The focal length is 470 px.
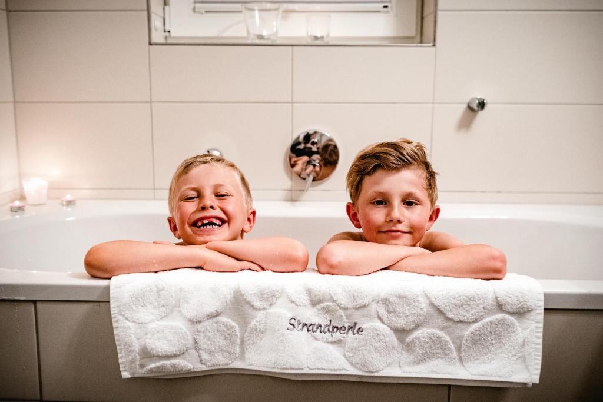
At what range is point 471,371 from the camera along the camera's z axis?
817 mm

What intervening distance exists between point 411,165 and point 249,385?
564 mm

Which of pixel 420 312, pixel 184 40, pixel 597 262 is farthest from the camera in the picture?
pixel 184 40

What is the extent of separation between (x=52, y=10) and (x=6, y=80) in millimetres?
276

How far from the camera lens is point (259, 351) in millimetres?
827

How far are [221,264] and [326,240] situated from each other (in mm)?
681

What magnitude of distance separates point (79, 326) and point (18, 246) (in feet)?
2.19

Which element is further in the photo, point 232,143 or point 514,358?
point 232,143

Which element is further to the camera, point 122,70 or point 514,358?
point 122,70

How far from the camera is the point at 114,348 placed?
33.8 inches

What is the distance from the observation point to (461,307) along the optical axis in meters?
0.80

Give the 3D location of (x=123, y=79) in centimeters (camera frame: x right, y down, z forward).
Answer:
(-59, -40, 157)

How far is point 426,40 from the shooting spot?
1.62 m

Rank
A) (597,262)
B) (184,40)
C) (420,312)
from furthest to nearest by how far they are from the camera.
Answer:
(184,40) → (597,262) → (420,312)

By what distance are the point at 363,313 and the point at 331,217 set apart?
701mm

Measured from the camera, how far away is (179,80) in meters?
1.56

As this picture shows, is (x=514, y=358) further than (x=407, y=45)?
No

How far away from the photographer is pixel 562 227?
1.46m

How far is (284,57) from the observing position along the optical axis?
1543mm

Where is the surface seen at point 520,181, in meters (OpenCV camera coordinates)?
(0.75, -0.07, 1.62)

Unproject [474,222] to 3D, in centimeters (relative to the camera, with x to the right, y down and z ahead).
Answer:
(55, 7, 149)

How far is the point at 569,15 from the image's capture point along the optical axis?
1.51 m

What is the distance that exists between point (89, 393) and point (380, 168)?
730mm
